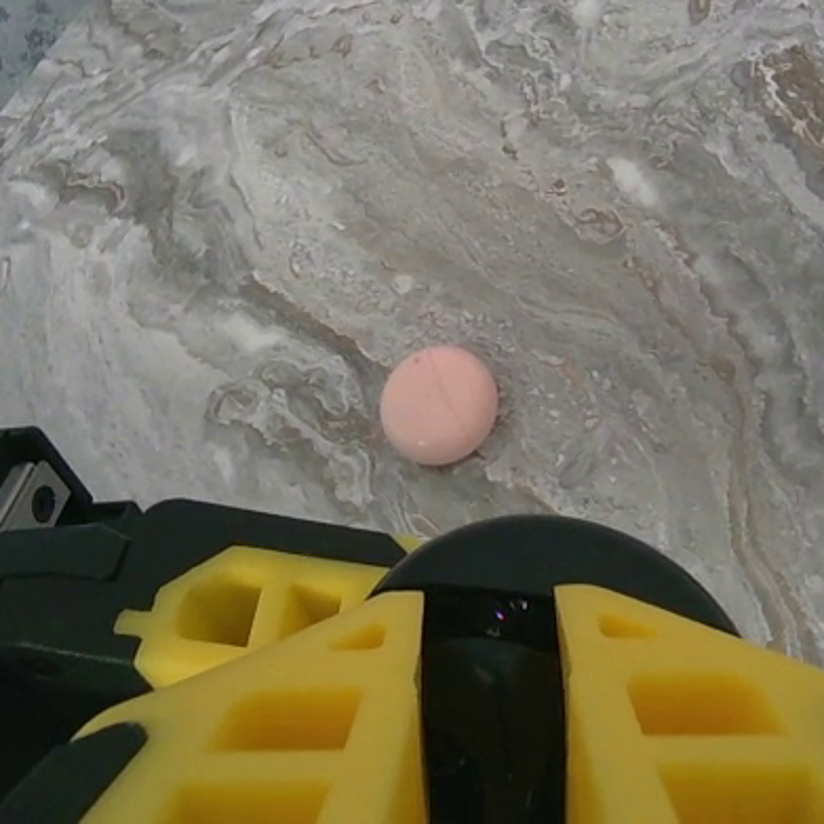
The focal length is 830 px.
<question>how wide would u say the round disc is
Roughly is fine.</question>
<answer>roughly 0.05 meters</answer>
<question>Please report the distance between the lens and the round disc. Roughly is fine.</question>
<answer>roughly 0.33 meters</answer>
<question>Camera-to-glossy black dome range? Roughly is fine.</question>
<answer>roughly 0.10 meters</answer>
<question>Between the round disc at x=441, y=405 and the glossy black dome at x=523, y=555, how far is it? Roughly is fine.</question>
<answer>roughly 0.23 meters</answer>
